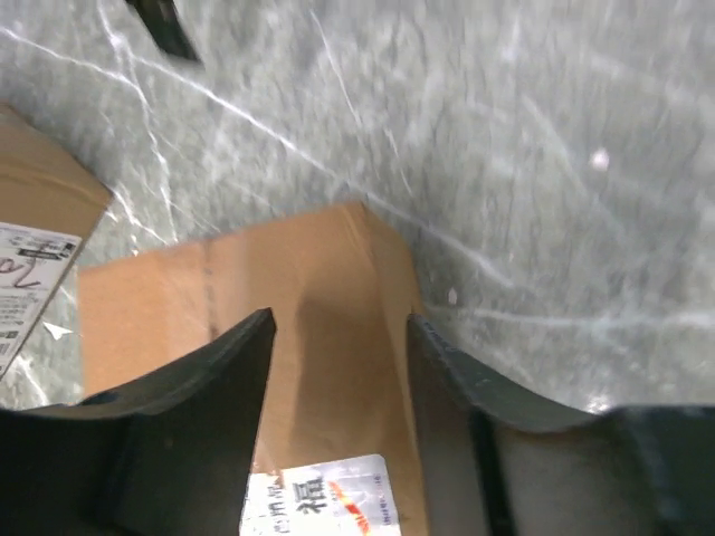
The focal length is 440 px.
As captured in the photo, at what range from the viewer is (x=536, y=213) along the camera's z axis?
0.24 m

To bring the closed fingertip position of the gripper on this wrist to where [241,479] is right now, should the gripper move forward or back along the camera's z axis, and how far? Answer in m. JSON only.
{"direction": "back", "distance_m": 0.041}

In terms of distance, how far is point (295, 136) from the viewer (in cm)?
28.8

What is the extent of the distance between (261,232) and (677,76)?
22.8 centimetres

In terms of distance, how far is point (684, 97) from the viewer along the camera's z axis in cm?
22.3

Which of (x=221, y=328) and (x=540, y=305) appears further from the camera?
(x=540, y=305)

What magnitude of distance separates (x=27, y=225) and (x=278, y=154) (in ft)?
0.57

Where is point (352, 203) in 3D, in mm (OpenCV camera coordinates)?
(-1, -26, 168)

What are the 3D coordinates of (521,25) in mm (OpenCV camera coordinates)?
(96, -143, 252)

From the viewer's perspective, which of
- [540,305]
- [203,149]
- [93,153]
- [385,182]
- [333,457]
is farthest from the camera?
[93,153]

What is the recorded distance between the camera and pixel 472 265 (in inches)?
9.64

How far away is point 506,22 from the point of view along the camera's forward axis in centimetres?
25.5

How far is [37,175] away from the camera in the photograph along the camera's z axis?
27.5cm

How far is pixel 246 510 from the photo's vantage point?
0.17 meters

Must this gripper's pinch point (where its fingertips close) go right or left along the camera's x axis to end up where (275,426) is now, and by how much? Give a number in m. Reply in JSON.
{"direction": "left", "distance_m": 0.025}

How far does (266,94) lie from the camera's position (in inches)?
11.75

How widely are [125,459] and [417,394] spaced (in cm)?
7.4

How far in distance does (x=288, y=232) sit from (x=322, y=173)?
0.12m

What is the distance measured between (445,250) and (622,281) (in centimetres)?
9.2

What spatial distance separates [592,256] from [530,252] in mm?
31

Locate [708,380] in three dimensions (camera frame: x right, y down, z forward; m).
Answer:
(0.168, 0.052, 0.206)

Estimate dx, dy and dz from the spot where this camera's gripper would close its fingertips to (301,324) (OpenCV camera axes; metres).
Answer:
(-0.015, 0.003, 0.020)

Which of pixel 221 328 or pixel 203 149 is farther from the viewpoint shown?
pixel 203 149

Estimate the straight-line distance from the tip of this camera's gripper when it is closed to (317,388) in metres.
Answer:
0.03

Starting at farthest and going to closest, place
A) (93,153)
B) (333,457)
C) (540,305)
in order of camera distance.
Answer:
1. (93,153)
2. (540,305)
3. (333,457)

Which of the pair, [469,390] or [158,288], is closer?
[469,390]

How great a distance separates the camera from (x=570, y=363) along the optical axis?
0.23 meters
